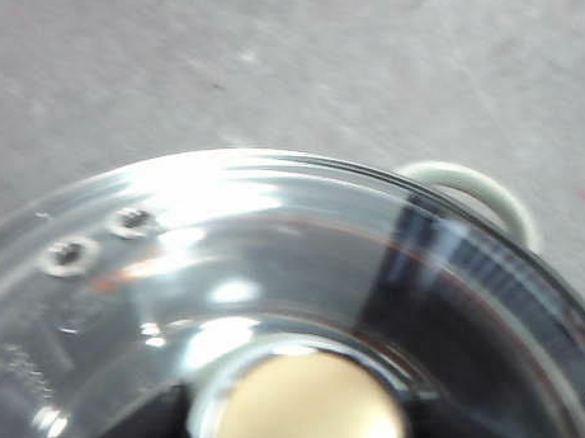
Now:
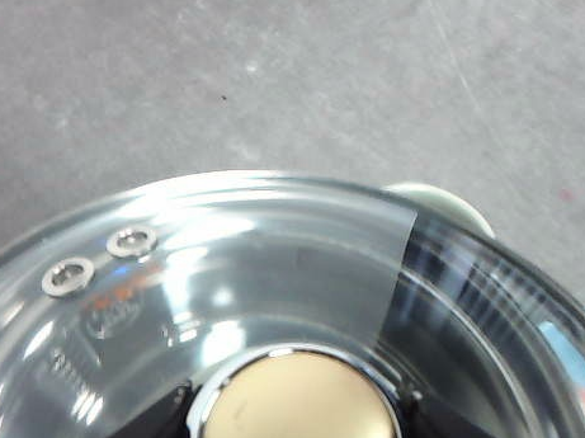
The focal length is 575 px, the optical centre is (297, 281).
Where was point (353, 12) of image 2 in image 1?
[354, 4]
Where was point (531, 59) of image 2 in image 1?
[540, 56]
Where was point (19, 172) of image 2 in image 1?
out of view
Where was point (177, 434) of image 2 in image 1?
on the gripper
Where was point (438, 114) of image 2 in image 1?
[445, 109]
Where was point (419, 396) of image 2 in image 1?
on the gripper
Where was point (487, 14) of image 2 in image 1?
[494, 11]
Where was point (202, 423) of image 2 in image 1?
moved
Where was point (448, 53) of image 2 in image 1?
[454, 48]
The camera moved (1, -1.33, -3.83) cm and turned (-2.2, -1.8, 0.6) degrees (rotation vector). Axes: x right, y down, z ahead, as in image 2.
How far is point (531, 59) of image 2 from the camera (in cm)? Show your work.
Same point in image 1: (540, 56)
Lens distortion: small
Corrected for the turn = (540, 56) rotated by (2.2, 1.8, -0.6) degrees = (563, 24)
Disparity in y = 24 - 59 = -35 px
Pixels from centre = 24 - 281 = -257 px
Depth = (focal length * move down - pixels from centre * move ahead) / disparity = (575 * (-1.33) - (-257) * (-3.83)) / (-35) = (-764.75 - 984.31) / (-35) = -1749.06 / (-35) = 50.0 cm
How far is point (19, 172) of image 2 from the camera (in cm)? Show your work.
Same point in image 1: out of view, so can't triangulate
Depth ≈ 41.3 cm
